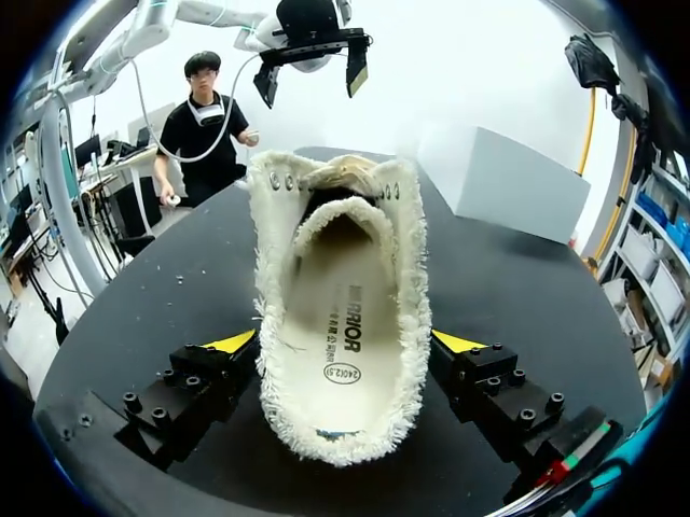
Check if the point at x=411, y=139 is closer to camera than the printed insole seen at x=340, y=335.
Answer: No
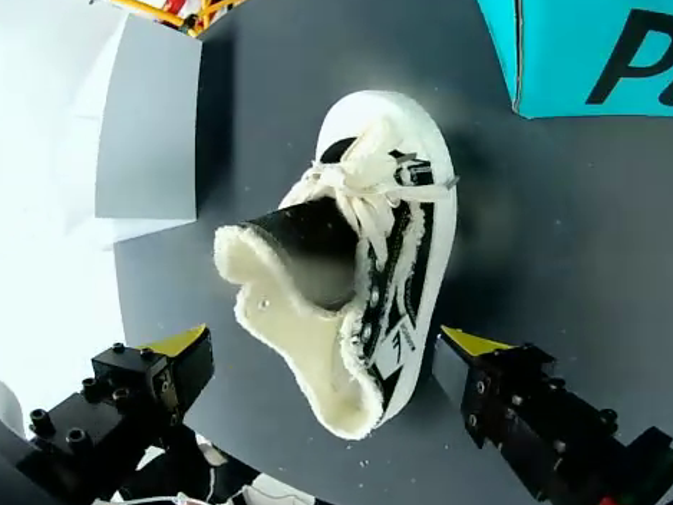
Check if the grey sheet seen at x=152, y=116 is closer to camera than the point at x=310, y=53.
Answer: No
